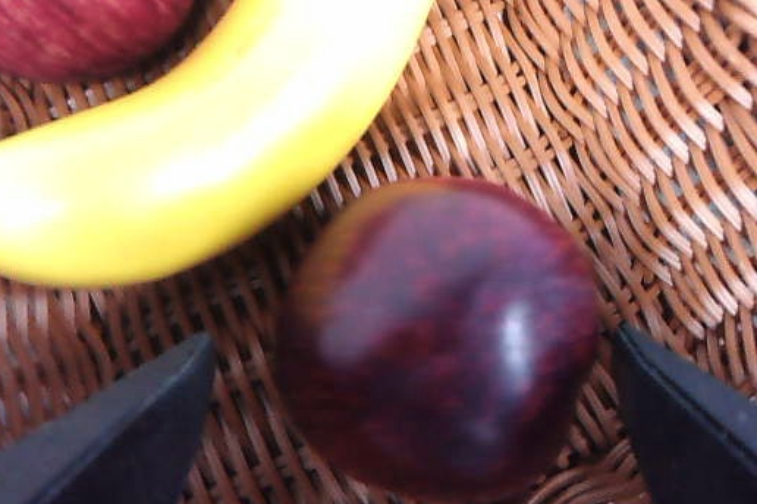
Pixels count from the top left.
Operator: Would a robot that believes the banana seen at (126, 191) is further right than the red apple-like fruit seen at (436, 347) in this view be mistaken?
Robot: yes
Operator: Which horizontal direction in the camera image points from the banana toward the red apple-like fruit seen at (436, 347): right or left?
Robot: right
